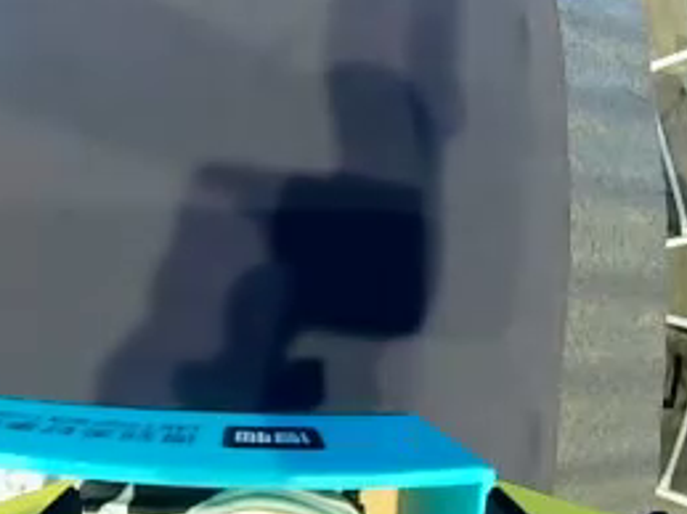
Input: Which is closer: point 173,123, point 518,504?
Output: Point 518,504.
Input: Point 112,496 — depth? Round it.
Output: 28 cm.
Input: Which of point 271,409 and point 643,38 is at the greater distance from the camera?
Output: Point 643,38.
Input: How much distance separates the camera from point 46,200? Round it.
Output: 36 cm.
